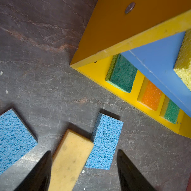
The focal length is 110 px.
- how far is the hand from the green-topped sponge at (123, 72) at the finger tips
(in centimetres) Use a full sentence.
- The straight-line distance between the gripper tips and the green-topped sponge at (123, 72) is 20.4 centimetres.
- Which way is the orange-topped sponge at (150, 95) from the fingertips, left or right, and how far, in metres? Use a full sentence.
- In the left-right direction, the orange-topped sponge at (150, 95) is displaced from the claw by 0.191 metres right.
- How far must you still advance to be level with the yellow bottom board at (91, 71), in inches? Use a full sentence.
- Counting only the direction the gripper points, the yellow bottom board at (91, 71) is ahead of the jaw tips by 6.7 inches.
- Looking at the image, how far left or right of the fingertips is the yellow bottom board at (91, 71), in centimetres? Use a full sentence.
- The side-to-side move that centers the gripper on the yellow bottom board at (91, 71) is 1.8 centimetres right.
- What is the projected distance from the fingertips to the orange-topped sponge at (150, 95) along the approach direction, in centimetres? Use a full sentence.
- Along the tool axis, the orange-topped sponge at (150, 95) sits beyond the tool tip by 20.5 centimetres.
